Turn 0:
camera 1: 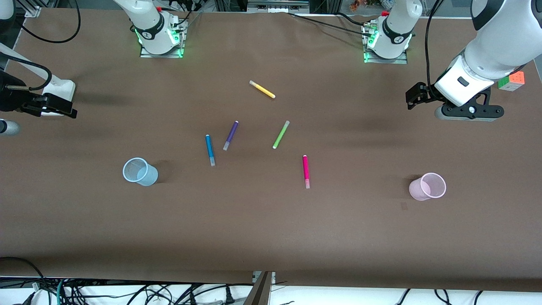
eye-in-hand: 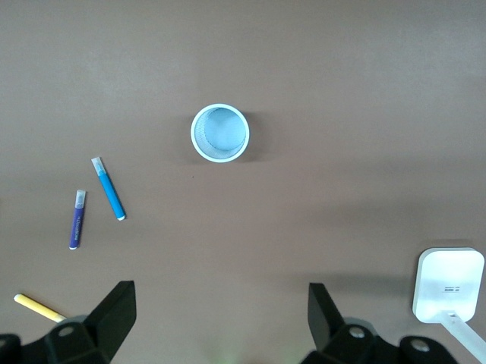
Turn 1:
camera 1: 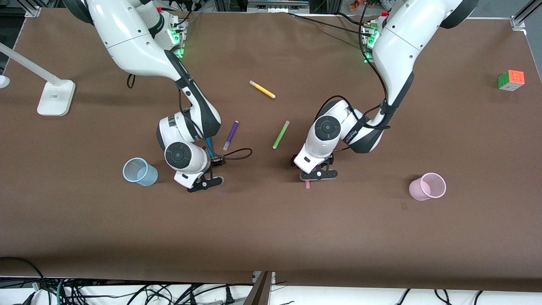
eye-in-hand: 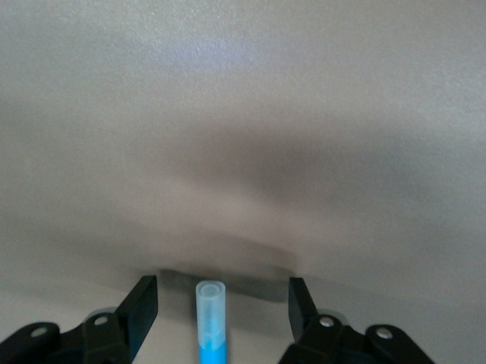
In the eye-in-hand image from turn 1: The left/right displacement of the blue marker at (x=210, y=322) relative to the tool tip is 0.007 meters to the left.
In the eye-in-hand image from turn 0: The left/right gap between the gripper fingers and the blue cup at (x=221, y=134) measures 0.029 meters to the left.
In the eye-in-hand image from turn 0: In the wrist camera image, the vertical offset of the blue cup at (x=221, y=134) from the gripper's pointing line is 0.105 meters up.
